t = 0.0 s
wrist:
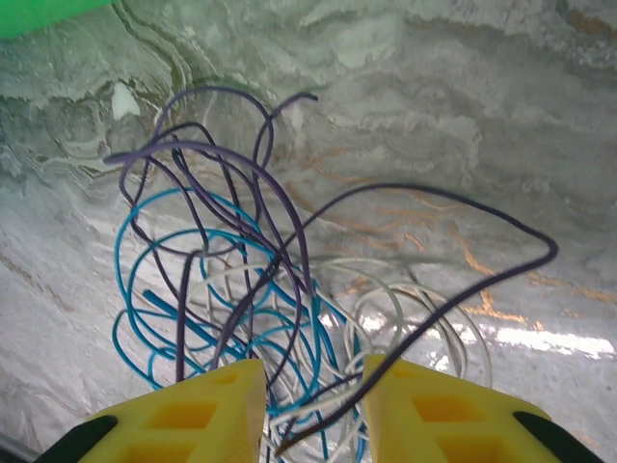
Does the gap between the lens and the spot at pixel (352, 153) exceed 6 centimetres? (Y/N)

Y

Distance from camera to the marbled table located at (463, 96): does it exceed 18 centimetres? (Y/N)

N

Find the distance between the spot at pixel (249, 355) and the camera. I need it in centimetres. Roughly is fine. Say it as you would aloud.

nineteen centimetres

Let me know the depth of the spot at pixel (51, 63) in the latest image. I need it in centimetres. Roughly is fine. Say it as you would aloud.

twenty-one centimetres

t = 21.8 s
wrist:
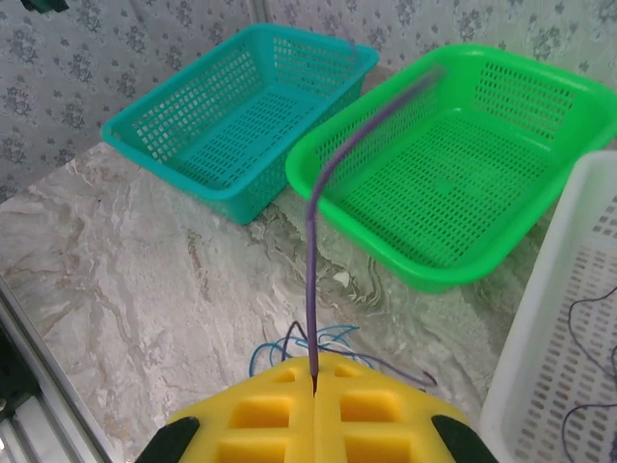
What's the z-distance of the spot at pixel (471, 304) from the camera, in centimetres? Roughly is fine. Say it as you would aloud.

forty-one centimetres

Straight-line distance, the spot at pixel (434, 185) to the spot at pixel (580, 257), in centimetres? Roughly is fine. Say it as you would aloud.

nineteen centimetres

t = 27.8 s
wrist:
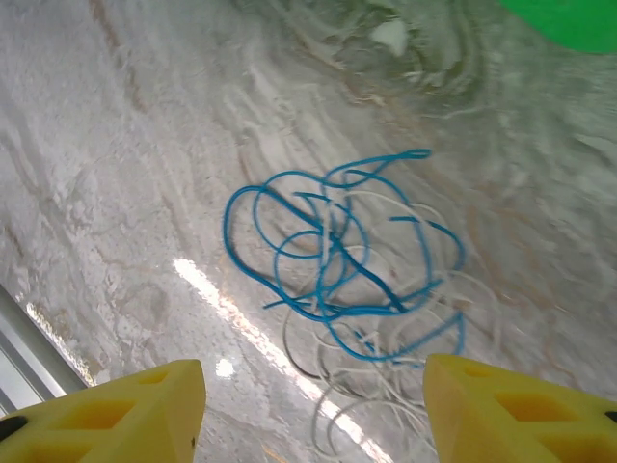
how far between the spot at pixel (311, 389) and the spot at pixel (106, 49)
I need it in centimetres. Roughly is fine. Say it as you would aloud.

twenty-six centimetres

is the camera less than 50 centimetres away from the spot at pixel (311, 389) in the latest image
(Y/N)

Y

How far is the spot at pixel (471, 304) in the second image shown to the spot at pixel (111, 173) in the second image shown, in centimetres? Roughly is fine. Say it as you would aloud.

fifty-eight centimetres

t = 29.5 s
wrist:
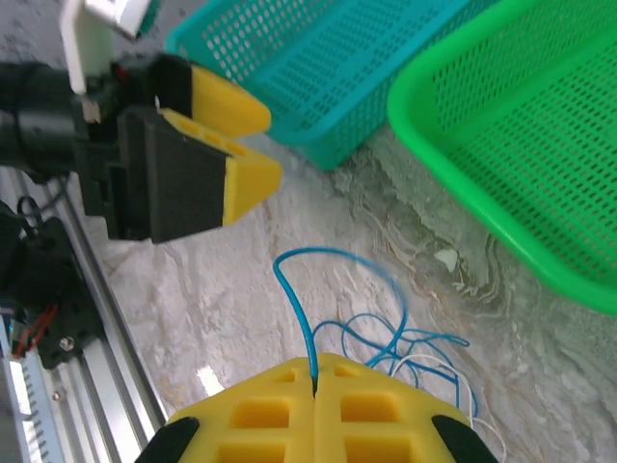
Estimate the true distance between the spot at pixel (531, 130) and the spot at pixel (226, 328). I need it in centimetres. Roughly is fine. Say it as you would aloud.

thirty-six centimetres

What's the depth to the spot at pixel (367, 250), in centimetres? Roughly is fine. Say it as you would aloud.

thirty-six centimetres

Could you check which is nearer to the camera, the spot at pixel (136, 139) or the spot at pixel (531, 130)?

the spot at pixel (136, 139)

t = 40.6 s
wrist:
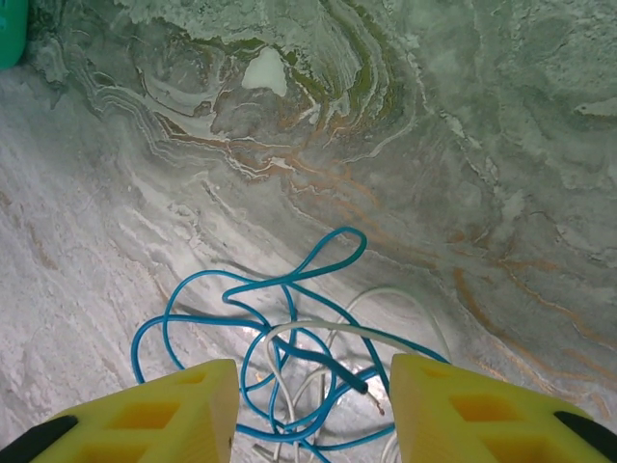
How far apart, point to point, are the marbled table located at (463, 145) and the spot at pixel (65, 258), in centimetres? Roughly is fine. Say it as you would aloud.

twenty-one centimetres

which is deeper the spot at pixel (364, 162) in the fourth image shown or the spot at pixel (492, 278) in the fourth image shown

the spot at pixel (364, 162) in the fourth image shown

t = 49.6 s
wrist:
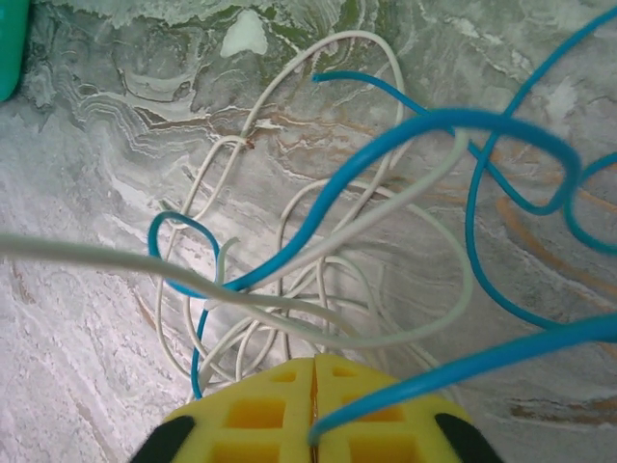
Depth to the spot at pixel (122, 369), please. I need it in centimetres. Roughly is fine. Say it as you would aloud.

fifteen centimetres

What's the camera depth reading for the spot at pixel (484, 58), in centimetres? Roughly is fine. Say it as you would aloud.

ten centimetres

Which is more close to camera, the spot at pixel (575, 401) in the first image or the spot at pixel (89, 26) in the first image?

the spot at pixel (575, 401) in the first image

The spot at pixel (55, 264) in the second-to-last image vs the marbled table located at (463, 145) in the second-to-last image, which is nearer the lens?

the marbled table located at (463, 145) in the second-to-last image

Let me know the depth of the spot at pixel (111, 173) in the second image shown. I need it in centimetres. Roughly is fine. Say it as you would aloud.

sixty-two centimetres

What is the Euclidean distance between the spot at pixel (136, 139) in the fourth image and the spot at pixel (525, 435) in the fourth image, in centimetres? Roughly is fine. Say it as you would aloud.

thirty-two centimetres

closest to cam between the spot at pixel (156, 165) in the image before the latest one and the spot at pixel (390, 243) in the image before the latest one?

the spot at pixel (390, 243) in the image before the latest one

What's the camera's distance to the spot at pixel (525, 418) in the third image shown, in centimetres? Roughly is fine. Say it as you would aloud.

seven centimetres

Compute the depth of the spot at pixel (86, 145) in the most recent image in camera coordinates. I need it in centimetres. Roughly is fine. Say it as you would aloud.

eighteen centimetres

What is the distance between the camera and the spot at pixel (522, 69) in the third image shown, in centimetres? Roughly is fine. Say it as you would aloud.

nineteen centimetres

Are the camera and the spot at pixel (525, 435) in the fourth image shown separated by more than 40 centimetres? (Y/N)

N

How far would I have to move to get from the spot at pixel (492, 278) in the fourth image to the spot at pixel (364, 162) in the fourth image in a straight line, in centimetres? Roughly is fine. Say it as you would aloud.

seventeen centimetres

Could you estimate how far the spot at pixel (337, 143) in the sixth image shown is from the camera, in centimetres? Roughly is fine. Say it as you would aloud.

twelve centimetres

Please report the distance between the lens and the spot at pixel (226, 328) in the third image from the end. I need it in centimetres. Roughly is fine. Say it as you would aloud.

thirty-seven centimetres

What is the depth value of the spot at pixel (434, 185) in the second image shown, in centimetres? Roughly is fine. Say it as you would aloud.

fifty-two centimetres

